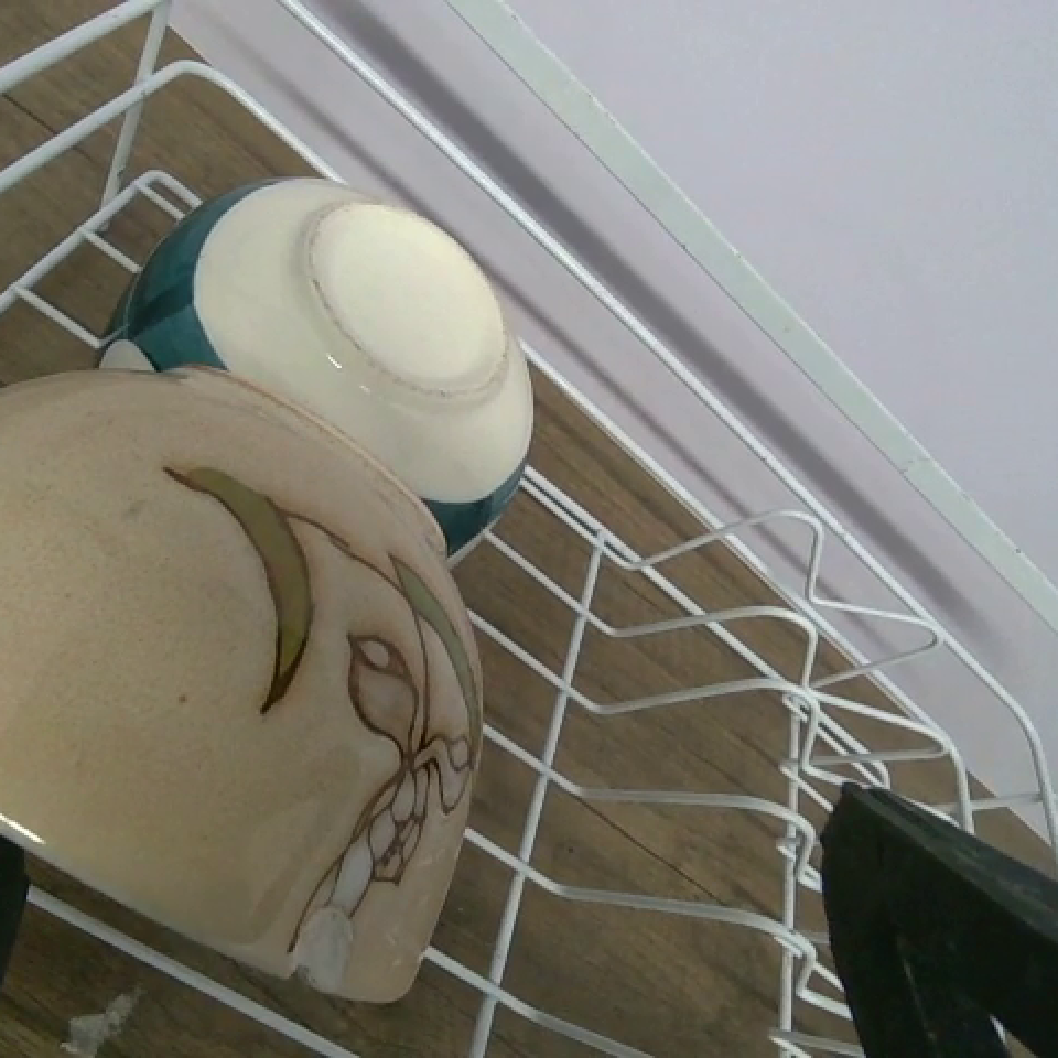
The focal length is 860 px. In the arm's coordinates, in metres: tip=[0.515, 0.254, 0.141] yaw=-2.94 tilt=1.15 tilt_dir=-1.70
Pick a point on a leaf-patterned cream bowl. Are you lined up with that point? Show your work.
Leaf-patterned cream bowl: pixel (139, 616)
Spot straight below the gripper: (410, 843)
Gap right in the image ≈ -0.037 m
Gap up in the image ≈ 0.014 m
Image right, in the arm's axes = (cos(yaw), sin(yaw)) = (cos(-2.94), sin(-2.94)) = (-0.980, -0.200)
Image up, in the arm's axes = (-sin(yaw), cos(yaw)) = (0.200, -0.980)
Move = gap right × image right + gap up × image up = -0.037 × (-0.980, -0.200) + 0.014 × (0.200, -0.980) = (0.039, -0.006) m
Goal = tip + move = (0.515, 0.254) + (0.039, -0.006) = (0.554, 0.248) m
Distance to move = √(0.039² + (-0.006)²) = 0.039 m
Lined up (within 0.02 m)? 0.039 ≥ 0.02, so no
